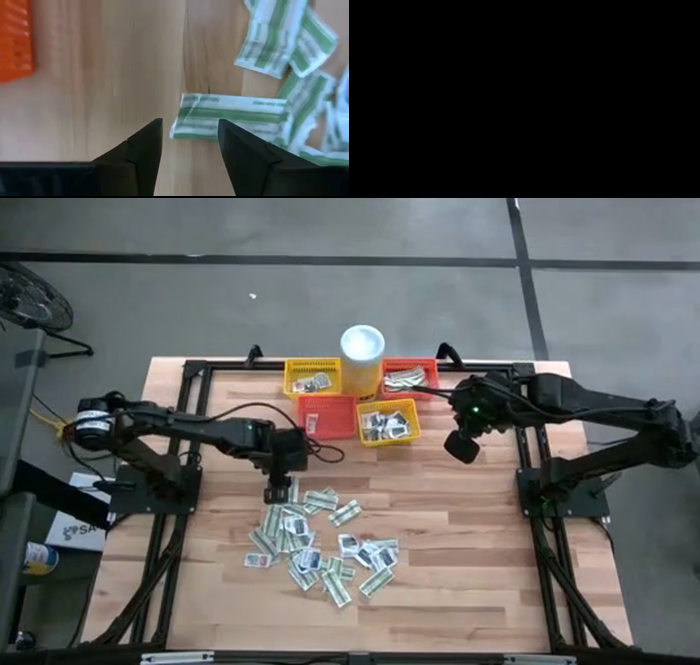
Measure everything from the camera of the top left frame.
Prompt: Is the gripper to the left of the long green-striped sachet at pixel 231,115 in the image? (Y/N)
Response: Y.

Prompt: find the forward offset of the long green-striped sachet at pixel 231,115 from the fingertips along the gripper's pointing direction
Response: About 17 mm along the axis.

